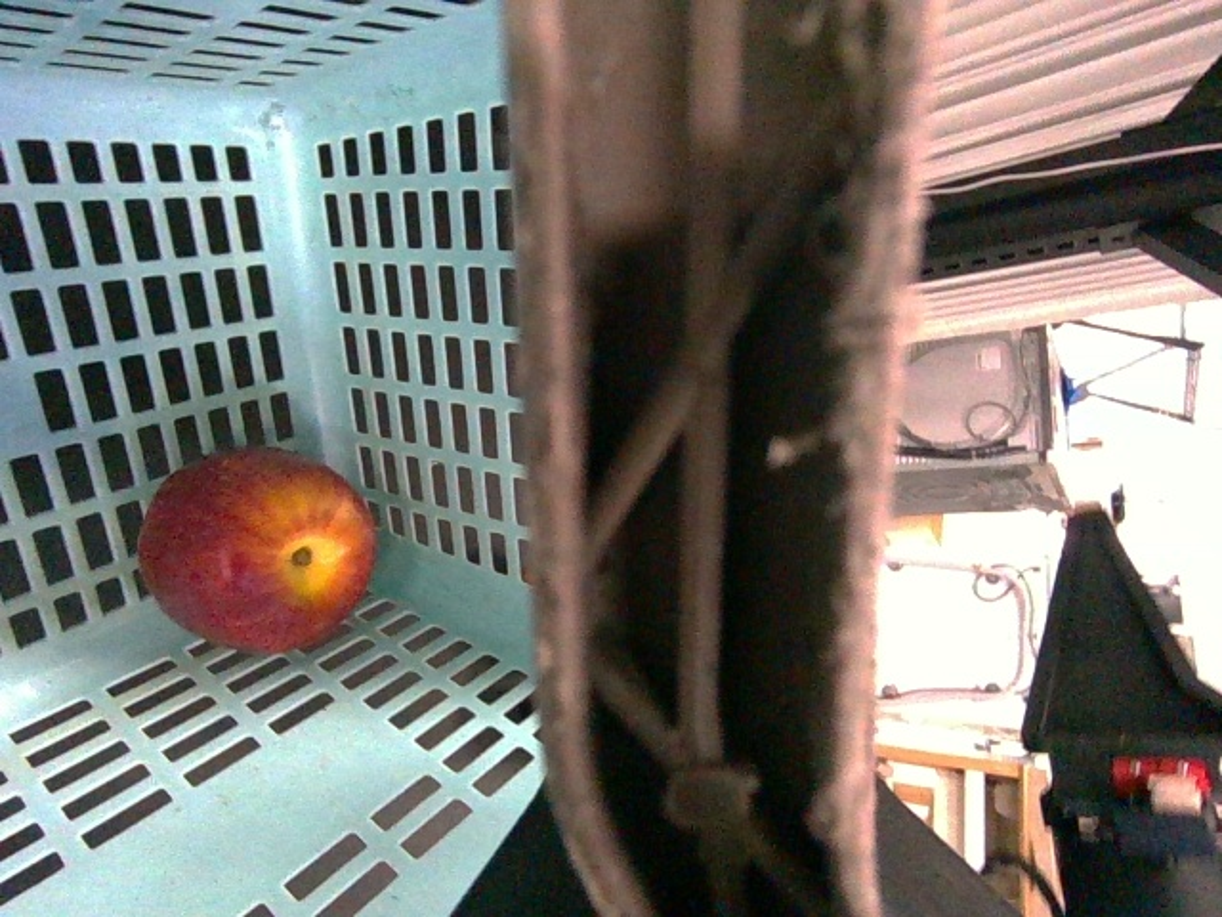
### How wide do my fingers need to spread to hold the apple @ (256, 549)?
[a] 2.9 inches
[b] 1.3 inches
a

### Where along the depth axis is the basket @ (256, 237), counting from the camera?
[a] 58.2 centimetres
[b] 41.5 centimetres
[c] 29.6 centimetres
c

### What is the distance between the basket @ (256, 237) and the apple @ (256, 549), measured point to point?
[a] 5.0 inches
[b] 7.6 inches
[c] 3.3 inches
a

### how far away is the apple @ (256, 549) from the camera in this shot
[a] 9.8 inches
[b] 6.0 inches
a

